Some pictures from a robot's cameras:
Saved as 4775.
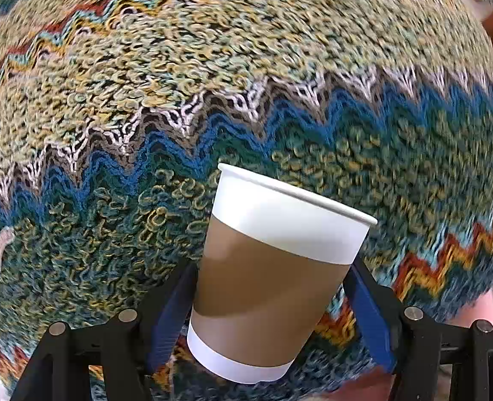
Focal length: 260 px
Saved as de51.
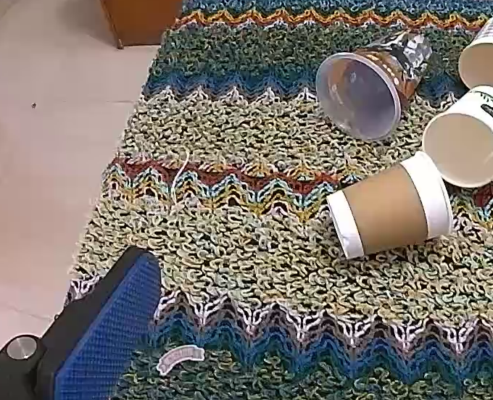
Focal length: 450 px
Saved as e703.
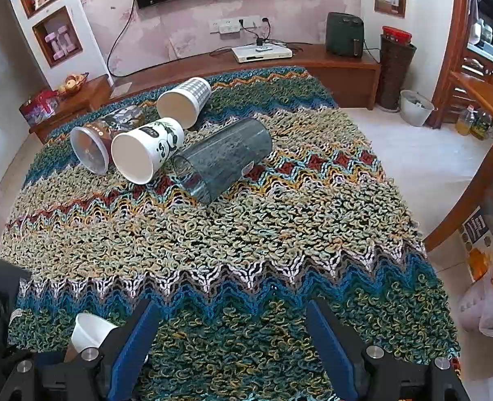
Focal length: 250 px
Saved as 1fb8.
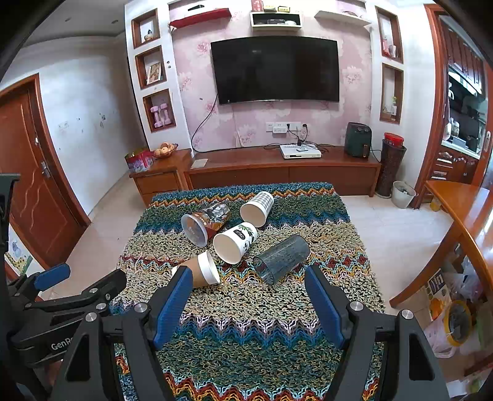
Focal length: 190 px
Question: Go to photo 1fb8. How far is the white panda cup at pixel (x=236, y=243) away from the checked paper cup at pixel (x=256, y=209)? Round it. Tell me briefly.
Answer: Around 12 cm, point to point.

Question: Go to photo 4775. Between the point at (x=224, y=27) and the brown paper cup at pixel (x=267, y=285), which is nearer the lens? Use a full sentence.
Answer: The brown paper cup at pixel (x=267, y=285) is nearer the lens.

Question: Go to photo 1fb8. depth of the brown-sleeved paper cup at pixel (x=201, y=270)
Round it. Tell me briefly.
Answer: The depth is 34 cm.

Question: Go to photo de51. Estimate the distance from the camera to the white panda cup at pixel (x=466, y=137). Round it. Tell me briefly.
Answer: Approximately 32 cm.

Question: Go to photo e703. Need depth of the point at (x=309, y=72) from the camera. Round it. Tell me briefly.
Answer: Maybe 130 cm.

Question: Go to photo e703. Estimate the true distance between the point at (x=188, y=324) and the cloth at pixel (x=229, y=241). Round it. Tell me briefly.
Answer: They're about 9 cm apart.

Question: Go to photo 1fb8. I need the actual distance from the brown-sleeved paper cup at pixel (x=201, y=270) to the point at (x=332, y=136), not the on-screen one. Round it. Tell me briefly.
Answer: roughly 178 cm

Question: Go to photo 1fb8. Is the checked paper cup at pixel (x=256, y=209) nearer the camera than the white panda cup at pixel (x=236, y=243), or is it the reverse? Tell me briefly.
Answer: It's the white panda cup.

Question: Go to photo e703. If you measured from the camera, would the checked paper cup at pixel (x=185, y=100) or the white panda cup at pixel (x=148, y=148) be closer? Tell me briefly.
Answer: That would be the white panda cup.

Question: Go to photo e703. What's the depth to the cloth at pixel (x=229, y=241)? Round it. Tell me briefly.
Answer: I'd say 25 cm.

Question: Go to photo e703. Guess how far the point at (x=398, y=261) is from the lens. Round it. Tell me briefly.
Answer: Roughly 22 cm from the viewpoint.

